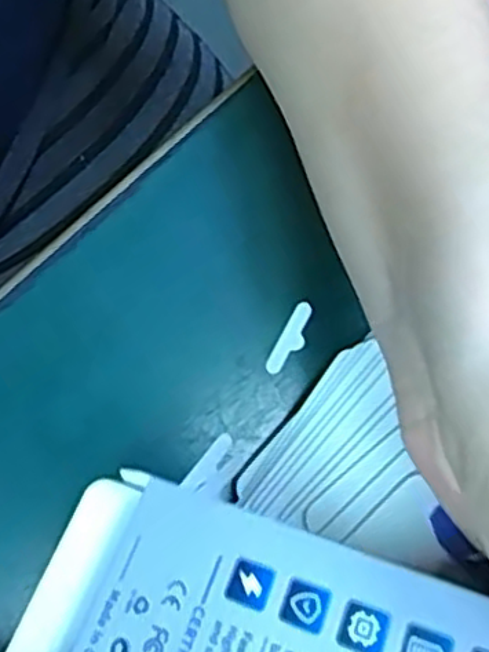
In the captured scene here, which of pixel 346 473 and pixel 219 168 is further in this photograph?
pixel 219 168

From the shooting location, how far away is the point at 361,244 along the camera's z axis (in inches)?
8.72

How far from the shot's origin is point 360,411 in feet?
0.812

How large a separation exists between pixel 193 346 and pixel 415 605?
118 millimetres

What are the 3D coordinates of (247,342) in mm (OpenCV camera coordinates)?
(1, 5, 281)

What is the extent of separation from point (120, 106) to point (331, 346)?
217 mm

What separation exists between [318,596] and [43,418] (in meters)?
0.116

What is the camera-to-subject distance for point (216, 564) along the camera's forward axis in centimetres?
20.4

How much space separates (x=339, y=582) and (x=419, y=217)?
0.283ft

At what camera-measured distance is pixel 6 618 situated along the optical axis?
26.0 centimetres

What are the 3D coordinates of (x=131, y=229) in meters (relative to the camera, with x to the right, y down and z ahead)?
(-0.040, -0.034, 0.284)

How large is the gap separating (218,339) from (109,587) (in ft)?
0.320

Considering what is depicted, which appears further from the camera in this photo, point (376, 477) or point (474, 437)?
point (376, 477)

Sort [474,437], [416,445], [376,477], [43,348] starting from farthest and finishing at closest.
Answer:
[43,348] > [376,477] > [416,445] > [474,437]

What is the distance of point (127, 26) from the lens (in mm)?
434

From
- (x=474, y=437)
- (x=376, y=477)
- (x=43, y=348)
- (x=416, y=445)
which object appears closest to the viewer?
(x=474, y=437)

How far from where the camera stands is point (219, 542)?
0.207 meters

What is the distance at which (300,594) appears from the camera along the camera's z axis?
19.7 centimetres

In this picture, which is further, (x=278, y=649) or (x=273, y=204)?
(x=273, y=204)

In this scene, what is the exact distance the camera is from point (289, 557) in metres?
0.202

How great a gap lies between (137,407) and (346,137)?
0.374 ft

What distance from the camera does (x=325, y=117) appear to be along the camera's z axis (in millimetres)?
230

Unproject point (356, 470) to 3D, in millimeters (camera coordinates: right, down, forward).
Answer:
(31, 40, 240)
